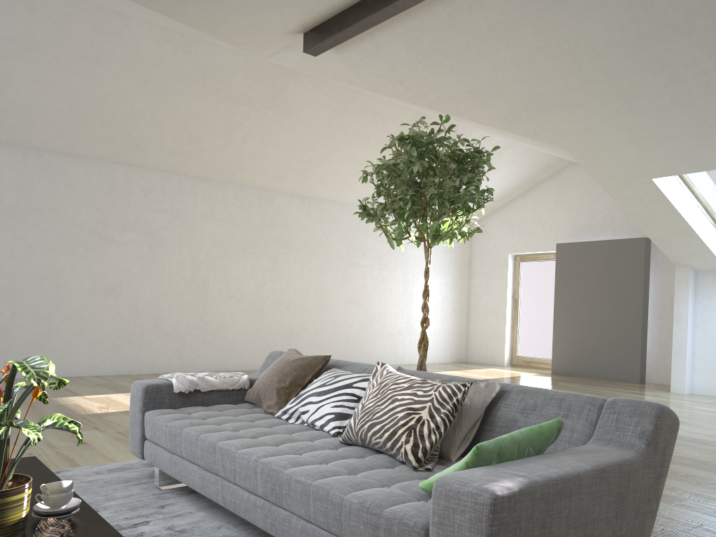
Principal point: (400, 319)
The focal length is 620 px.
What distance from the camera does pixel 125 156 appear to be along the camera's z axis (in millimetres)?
7983

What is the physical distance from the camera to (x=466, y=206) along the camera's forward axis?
3.35 m

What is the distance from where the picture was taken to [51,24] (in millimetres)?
5812

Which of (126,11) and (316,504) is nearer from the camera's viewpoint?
(316,504)

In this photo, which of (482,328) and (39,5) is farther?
(482,328)

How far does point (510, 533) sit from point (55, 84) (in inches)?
278

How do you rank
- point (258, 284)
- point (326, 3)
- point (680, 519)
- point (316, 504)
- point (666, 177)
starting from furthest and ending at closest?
1. point (258, 284)
2. point (666, 177)
3. point (326, 3)
4. point (680, 519)
5. point (316, 504)

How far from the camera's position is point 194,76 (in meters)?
6.87

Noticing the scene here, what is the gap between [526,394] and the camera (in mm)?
2379

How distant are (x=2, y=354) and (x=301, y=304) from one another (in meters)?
4.14

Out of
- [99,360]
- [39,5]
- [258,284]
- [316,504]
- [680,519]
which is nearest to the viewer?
[316,504]

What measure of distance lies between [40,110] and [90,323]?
2.59 m

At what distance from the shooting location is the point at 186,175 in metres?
8.69

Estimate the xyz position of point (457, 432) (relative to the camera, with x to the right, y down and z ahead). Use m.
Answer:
(0.21, 0.42, 2.34)

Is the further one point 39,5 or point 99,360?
point 99,360

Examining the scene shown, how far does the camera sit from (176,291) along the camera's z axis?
8.65 metres

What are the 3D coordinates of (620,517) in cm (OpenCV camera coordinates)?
(65, 58, 183)

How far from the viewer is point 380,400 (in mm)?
2403

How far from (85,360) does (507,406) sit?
7070 millimetres

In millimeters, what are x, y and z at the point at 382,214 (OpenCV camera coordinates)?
(-112, -626, 3675)

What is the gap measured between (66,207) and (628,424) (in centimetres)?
770

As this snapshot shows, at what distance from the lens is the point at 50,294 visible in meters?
7.62

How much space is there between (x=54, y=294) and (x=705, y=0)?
294 inches
